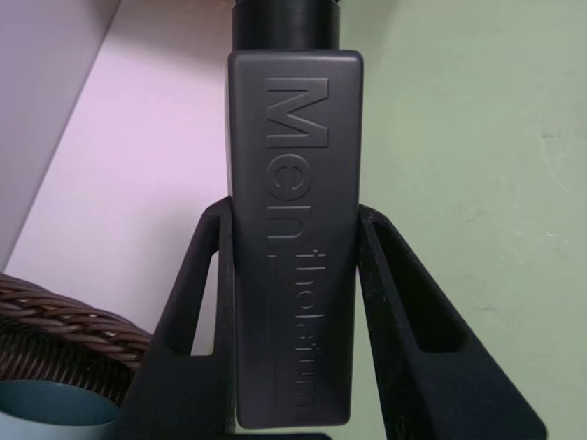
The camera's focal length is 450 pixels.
<question>Estimate how far from the lens pixel <40, 385> is. (in cm)</question>
<answer>24.1</answer>
<question>Depth reading at pixel <303, 288> (cm)?</question>
<answer>11.2</answer>
<question>Distance between pixel <117, 381> and pixel <303, 288> please
(in cm)</question>
<answer>21.3</answer>
<question>Compute the depth of pixel <283, 358> in camera coordinates. (in cm)</question>
<answer>11.5</answer>
<question>How far back from the lens is pixel <117, 381> (cm)?</question>
<answer>27.2</answer>
<question>What is the distance between the camera and pixel <534, 169> (cm)?</question>
<answer>28.3</answer>
<question>Kindly provide the distance between pixel <283, 358> and pixel <399, 25>. (in cm)</question>
<answer>27.7</answer>
